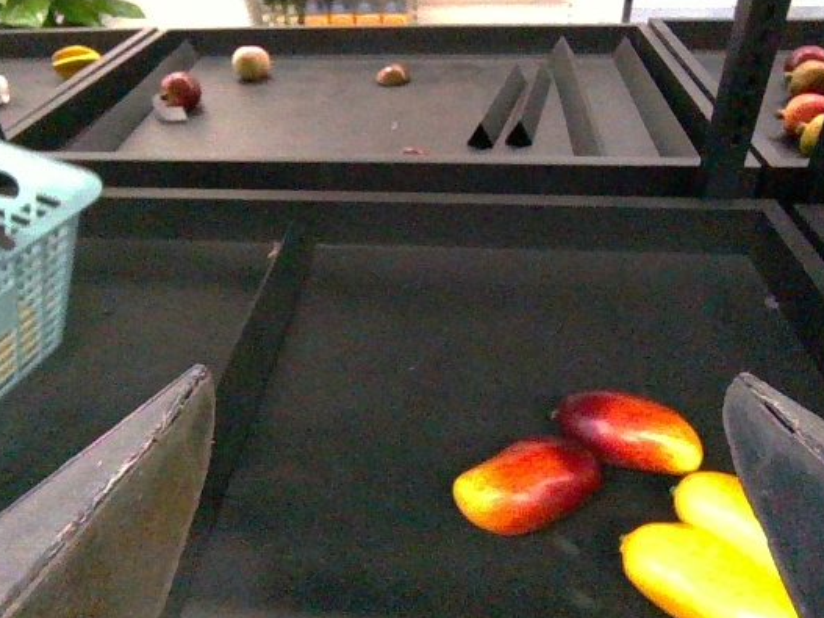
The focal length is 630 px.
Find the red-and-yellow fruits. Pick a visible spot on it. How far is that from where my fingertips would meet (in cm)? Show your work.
Where the fingertips would meet: at (466, 393), depth ≈ 10.0 cm
Red-and-yellow fruits: at (580, 459), depth ≈ 50.9 cm
Forward = object depth − fingertip depth = 50.9 − 10.0 = 40.9 cm
Right of the fingertips ≈ 12.6 cm
Down from the fingertips ≈ 14.6 cm
Total distance = √(forward² + right² + down²) = √(40.9² + 12.6² + 14.6²) = 45.2 cm
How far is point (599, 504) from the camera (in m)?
0.516
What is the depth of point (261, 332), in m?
0.675
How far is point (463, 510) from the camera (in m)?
0.502
